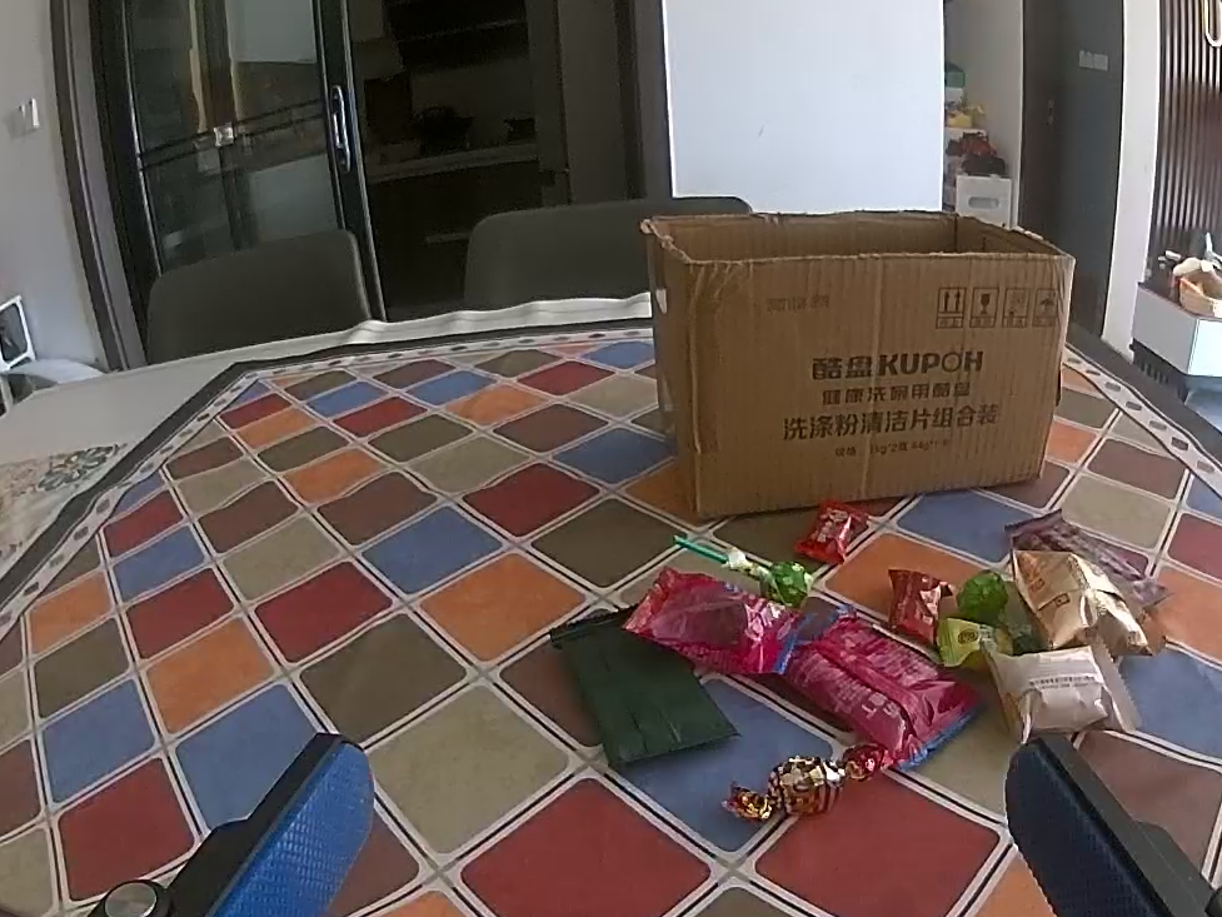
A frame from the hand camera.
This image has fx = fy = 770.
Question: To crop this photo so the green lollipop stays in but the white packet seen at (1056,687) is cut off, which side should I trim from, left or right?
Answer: right

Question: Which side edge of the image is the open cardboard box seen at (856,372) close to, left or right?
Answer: right

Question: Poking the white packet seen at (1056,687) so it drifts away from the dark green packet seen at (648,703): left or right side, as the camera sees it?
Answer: left

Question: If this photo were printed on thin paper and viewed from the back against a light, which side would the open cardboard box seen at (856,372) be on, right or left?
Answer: left

